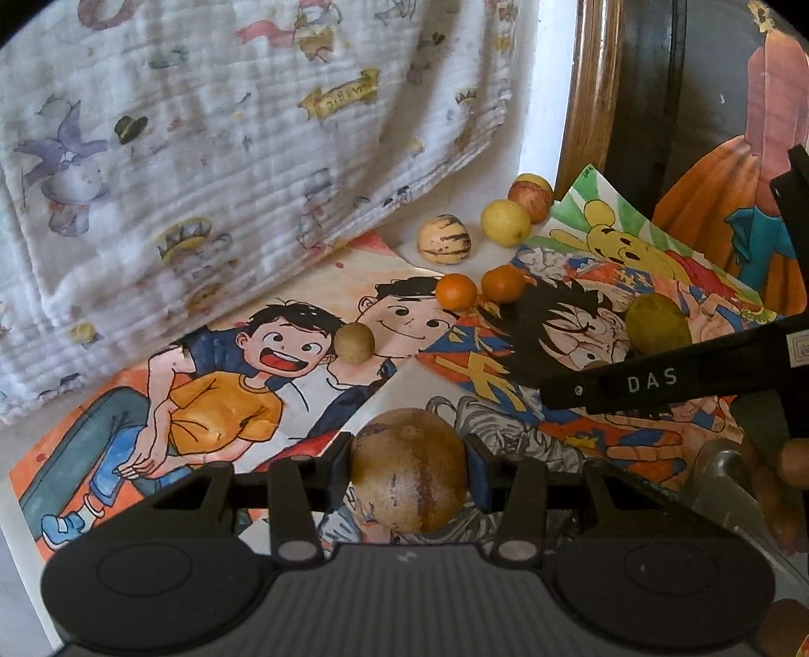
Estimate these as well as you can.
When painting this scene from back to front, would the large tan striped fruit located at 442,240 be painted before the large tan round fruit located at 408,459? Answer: yes
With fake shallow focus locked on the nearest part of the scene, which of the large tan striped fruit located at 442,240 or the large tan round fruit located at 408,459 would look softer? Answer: the large tan striped fruit
